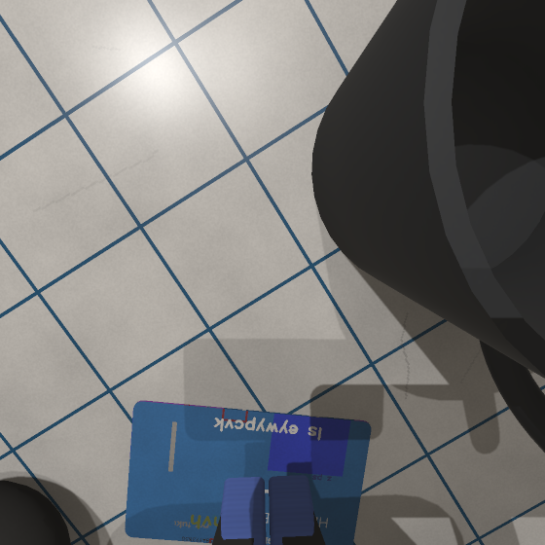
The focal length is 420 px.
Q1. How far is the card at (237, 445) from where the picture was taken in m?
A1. 0.152

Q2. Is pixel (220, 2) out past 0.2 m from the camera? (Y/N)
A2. N

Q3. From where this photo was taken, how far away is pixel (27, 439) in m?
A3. 0.150

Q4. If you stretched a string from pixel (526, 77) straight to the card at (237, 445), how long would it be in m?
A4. 0.157

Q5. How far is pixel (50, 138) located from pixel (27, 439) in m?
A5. 0.105

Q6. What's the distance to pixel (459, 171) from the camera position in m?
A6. 0.137

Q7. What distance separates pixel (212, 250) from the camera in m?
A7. 0.142

